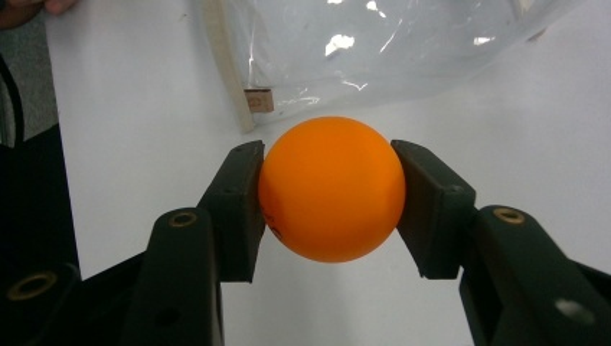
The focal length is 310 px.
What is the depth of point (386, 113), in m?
0.25
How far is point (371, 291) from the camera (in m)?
0.23
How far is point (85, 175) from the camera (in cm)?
26.7
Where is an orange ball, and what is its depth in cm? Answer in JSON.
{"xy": [332, 180], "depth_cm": 8.4}
